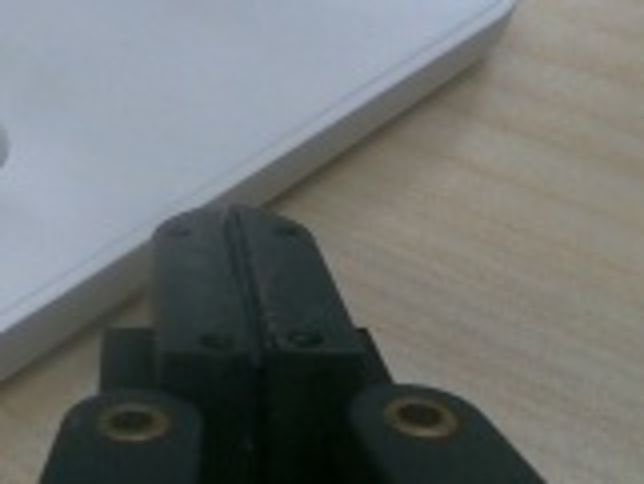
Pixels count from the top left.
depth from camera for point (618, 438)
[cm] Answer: It's roughly 12.3 centimetres from the lens.
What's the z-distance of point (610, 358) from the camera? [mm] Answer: Somewhere near 128 millimetres.
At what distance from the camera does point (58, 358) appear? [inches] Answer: It's roughly 4.6 inches from the lens.
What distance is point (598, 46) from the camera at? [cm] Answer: About 15.3 centimetres.
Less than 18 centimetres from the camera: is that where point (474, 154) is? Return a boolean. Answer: True
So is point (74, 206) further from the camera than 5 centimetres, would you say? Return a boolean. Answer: True
